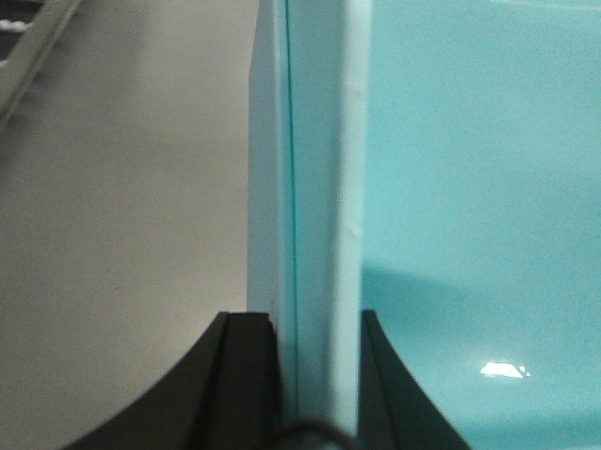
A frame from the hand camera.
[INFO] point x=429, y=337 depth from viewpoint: 17.6 cm
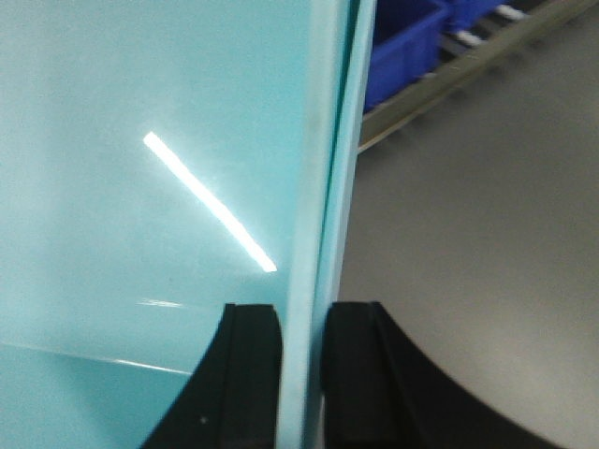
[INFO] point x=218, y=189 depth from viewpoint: 19.0 cm
